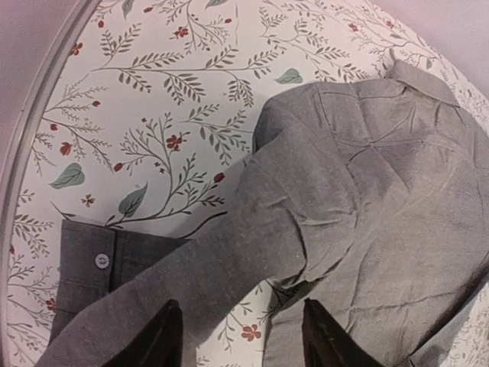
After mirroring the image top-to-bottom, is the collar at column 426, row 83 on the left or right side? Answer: Right.
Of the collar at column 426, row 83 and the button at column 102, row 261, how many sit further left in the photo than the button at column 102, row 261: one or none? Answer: None.
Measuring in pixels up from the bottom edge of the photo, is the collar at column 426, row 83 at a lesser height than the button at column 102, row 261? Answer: No.
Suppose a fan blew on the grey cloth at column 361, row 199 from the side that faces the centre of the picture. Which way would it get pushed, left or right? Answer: Right.
